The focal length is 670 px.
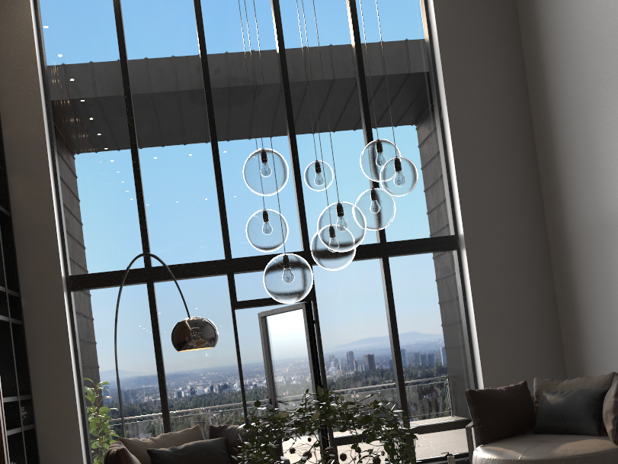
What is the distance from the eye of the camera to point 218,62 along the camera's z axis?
25.4 ft

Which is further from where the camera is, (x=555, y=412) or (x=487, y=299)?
(x=487, y=299)

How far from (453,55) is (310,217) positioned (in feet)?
7.77

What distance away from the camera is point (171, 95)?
24.9ft

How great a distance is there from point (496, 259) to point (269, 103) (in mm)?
3034

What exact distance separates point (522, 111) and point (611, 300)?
8.07 feet

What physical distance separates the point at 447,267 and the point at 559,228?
4.03 feet

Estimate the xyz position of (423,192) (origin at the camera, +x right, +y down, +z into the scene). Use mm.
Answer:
(1288, -425, 7757)

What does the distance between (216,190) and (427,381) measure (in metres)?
3.13

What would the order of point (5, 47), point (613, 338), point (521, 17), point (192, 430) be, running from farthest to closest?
1. point (521, 17)
2. point (5, 47)
3. point (613, 338)
4. point (192, 430)

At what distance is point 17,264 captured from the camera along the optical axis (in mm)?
6726

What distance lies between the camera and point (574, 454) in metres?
4.89

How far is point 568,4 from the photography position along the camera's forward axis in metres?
7.01

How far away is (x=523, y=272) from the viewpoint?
293 inches

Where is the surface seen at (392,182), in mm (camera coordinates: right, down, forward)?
(398, -228, 3306)

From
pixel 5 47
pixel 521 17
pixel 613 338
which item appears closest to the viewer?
pixel 613 338

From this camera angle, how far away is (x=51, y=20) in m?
7.58

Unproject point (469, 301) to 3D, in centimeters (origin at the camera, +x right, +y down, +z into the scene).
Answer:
(177, 77, 737)

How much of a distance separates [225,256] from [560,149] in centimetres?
367

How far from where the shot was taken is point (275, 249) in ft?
12.4

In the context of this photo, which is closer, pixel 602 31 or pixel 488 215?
pixel 602 31

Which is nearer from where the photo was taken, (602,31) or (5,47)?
(602,31)

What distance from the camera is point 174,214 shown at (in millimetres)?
7322
